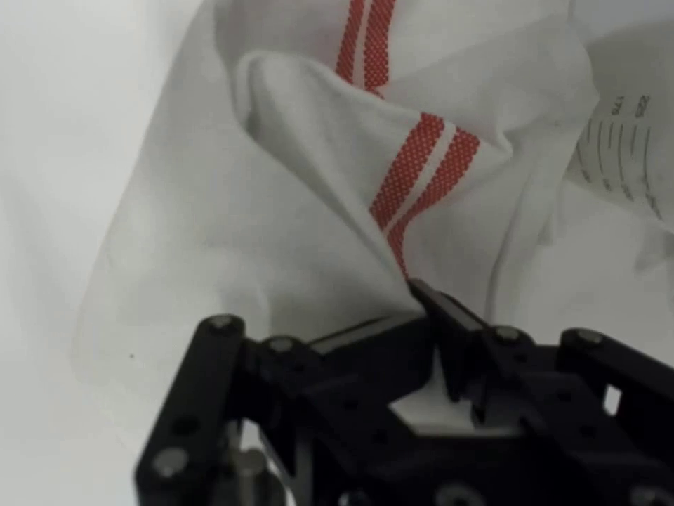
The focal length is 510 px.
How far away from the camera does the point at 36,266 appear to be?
20.2cm

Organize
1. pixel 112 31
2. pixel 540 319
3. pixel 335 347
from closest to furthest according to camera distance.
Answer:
pixel 335 347
pixel 112 31
pixel 540 319

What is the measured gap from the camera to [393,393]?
0.457ft

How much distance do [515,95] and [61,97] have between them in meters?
0.16

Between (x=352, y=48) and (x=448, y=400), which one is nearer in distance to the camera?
(x=448, y=400)

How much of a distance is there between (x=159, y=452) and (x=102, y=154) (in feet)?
0.46

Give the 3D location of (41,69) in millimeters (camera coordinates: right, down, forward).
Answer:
(-105, -65, 180)

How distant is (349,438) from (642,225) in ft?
0.68

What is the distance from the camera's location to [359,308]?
0.15 meters

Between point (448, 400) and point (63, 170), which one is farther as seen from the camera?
point (63, 170)

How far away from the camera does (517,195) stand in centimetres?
19.9

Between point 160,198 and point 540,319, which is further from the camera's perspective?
point 540,319

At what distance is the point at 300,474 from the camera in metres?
0.10

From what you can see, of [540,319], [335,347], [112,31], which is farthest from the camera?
[540,319]

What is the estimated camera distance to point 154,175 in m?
0.15

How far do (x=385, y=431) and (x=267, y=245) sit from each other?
0.07 m

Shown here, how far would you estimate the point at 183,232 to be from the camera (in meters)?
0.15

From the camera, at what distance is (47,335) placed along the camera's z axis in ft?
0.69

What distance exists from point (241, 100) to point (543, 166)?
0.386 ft

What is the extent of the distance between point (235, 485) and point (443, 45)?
15.8cm

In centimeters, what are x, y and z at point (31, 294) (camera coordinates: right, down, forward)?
(-12.4, 1.7, 20.5)

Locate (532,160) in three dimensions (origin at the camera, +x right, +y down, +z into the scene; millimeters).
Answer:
(73, -35, 197)

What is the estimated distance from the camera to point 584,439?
0.286 ft
